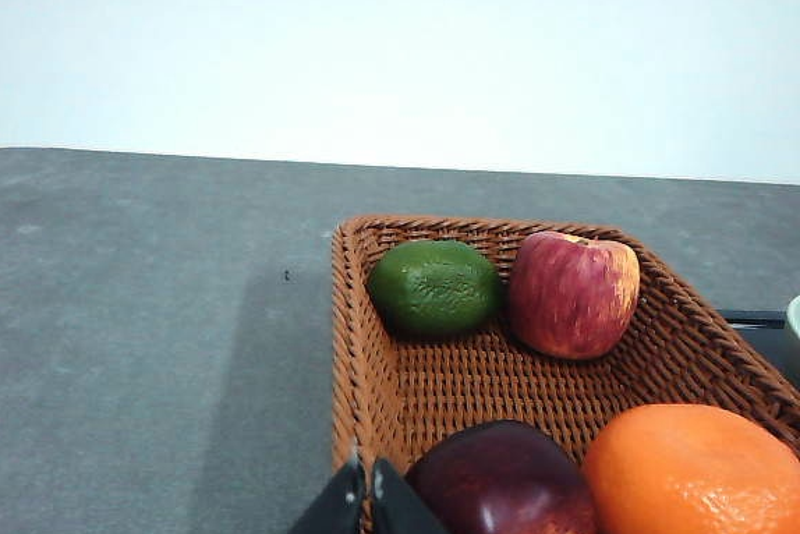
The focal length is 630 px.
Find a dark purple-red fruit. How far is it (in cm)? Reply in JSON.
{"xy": [506, 504], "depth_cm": 20.2}
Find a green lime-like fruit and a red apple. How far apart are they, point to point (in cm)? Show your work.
Green lime-like fruit: pixel (436, 287), depth ~ 35.6 cm
Red apple: pixel (573, 293), depth ~ 33.9 cm
Gap in the image plane ~ 7.1 cm
Depth gap = 35.6 - 33.9 = 1.7 cm
Straight-line distance = sqrt(gap in the image plane**2 + depth gap**2) = sqrt(7.1**2 + 1.7**2) = 7.3 cm
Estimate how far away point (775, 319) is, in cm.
45.3
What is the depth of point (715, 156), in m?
0.744
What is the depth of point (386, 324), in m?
0.377
